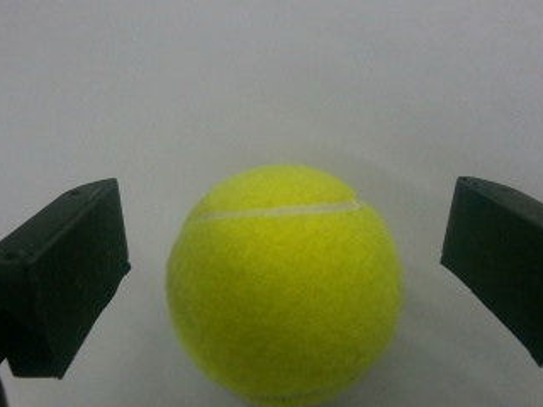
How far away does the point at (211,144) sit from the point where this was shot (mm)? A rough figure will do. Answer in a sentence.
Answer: The distance between the lens and the point at (211,144) is 171 millimetres.
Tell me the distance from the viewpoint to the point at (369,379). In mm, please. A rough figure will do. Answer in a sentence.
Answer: Along the camera's viewing axis, the point at (369,379) is 127 millimetres out.
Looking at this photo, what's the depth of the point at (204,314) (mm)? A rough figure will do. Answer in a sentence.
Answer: The camera sees the point at (204,314) at a depth of 83 millimetres.
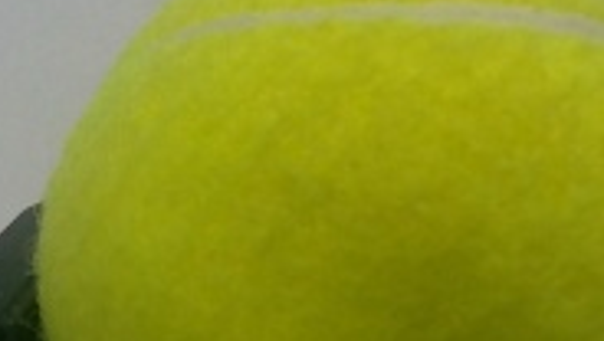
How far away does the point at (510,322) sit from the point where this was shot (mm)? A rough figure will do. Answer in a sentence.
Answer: The distance between the lens and the point at (510,322) is 56 millimetres.
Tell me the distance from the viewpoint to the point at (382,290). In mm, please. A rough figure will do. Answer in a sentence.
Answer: Along the camera's viewing axis, the point at (382,290) is 55 millimetres out.
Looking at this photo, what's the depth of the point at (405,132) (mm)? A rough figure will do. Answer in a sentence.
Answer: The camera sees the point at (405,132) at a depth of 55 millimetres.
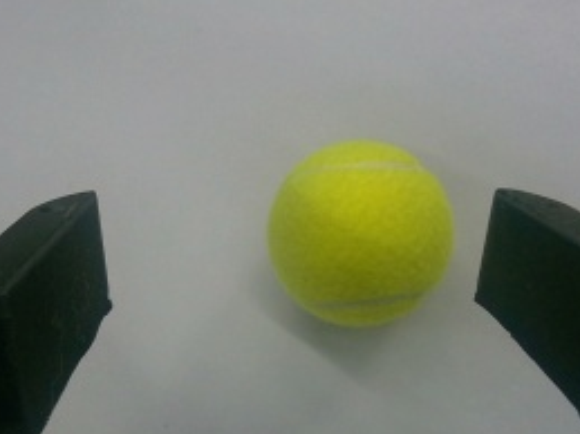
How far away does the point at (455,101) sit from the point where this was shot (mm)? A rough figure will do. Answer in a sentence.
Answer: The distance between the lens and the point at (455,101) is 241 millimetres.
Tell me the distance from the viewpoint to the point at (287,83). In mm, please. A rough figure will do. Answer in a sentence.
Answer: Along the camera's viewing axis, the point at (287,83) is 262 millimetres out.
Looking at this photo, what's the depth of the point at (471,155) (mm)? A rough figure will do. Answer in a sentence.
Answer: The camera sees the point at (471,155) at a depth of 227 millimetres.
